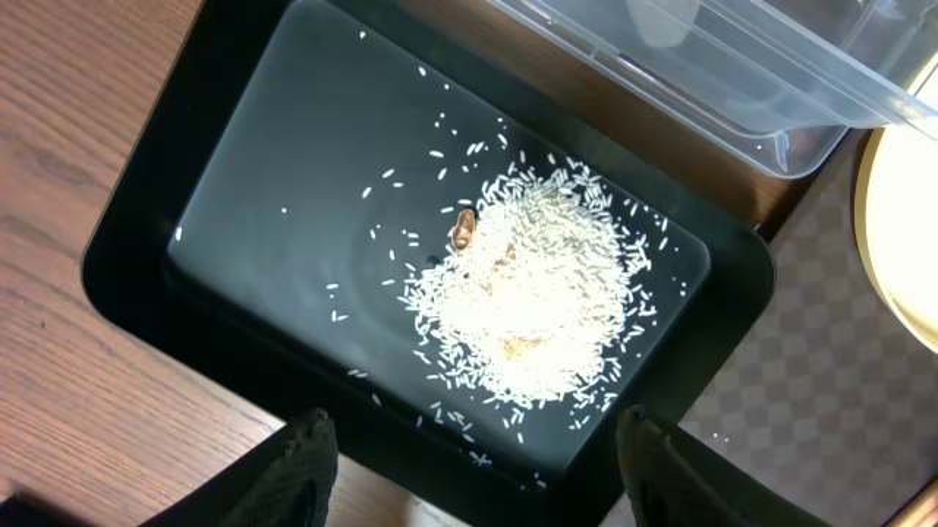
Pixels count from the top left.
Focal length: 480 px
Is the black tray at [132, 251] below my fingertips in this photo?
No
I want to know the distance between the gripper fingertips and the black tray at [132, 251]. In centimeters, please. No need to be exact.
Roughly 22 cm
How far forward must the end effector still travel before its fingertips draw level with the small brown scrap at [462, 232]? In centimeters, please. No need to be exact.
Roughly 15 cm
